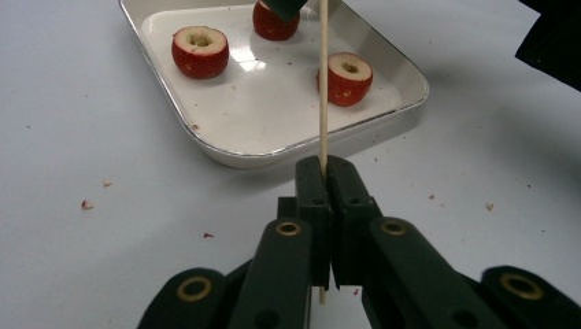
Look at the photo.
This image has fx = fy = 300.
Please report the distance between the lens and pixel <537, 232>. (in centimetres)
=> Around 15.4 cm.
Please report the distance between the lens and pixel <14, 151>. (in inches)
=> I'd say 4.7 in.
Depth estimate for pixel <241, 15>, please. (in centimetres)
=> Approximately 21.1 cm.
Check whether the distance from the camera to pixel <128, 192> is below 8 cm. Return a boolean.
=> False
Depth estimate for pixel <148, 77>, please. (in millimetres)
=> I'd say 160 mm.
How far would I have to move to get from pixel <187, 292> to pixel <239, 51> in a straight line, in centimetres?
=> 16.2 cm
